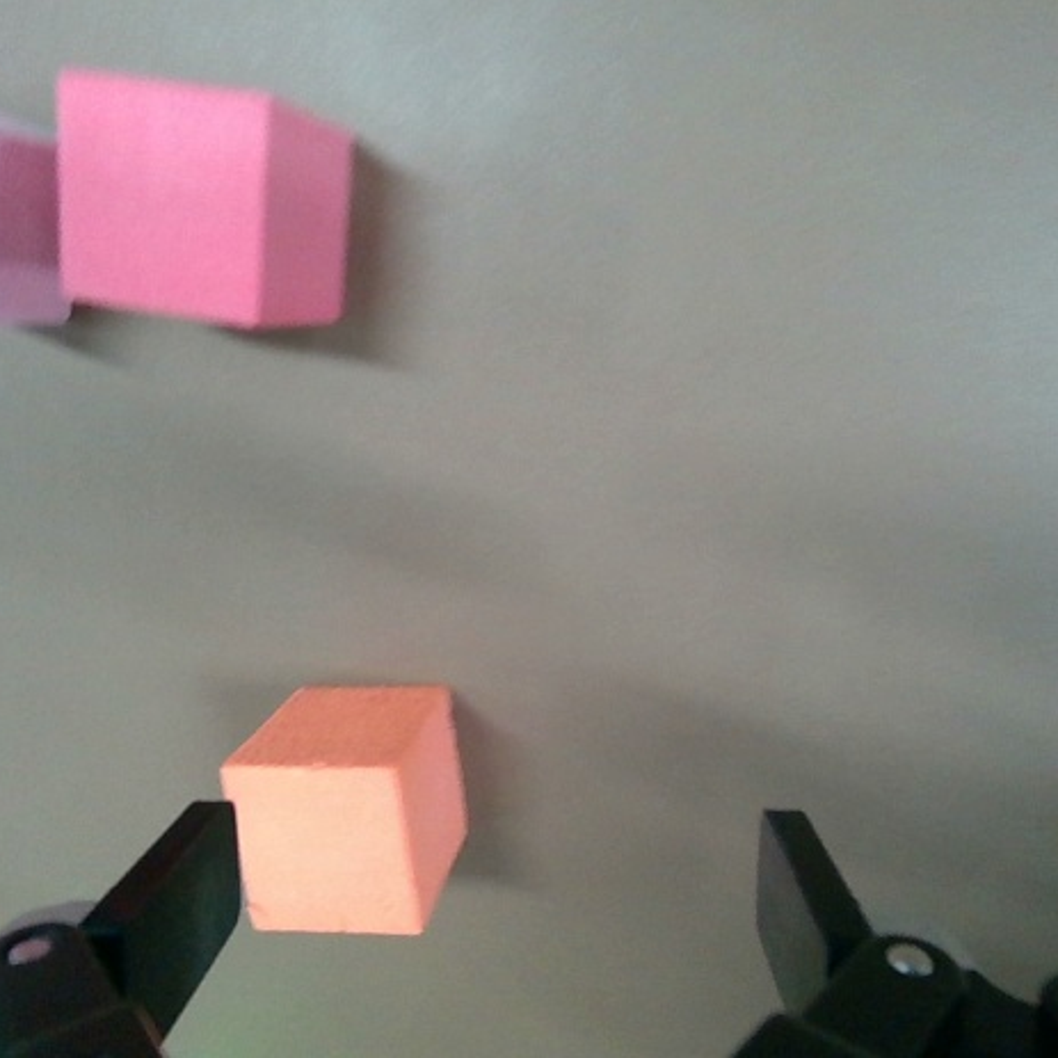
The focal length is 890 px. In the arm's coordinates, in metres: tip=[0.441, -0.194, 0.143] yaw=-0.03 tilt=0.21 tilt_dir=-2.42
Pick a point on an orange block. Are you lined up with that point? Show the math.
Orange block: pixel (343, 789)
Going straight down, the gripper lands at: (590, 601)
Gap right in the image ~ -0.072 m
Gap up in the image ~ -0.045 m
Image right, in the arm's axes = (cos(yaw), sin(yaw)) = (cos(-0.03), sin(-0.03)) = (1.000, -0.030)
Image up, in the arm's axes = (-sin(yaw), cos(yaw)) = (0.030, 1.000)
Move = gap right * image right + gap up * image up = -0.072 * (1.000, -0.030) + (-0.045) * (0.030, 1.000) = (-0.073, -0.043) m
Target = tip + move = (0.441, -0.194) + (-0.073, -0.043) = (0.368, -0.237) m
Distance to move = sqrt((-0.073)**2 + (-0.043)**2) = 0.085 m
Lined up (within 0.02 m)? 0.085 >= 0.02, so no
